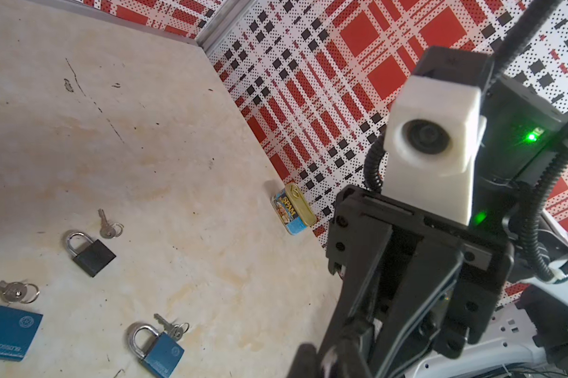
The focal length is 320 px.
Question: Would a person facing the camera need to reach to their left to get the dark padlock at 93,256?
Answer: no

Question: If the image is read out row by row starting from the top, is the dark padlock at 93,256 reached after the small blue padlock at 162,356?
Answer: no

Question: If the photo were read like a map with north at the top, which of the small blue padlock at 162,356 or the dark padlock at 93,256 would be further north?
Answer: the dark padlock

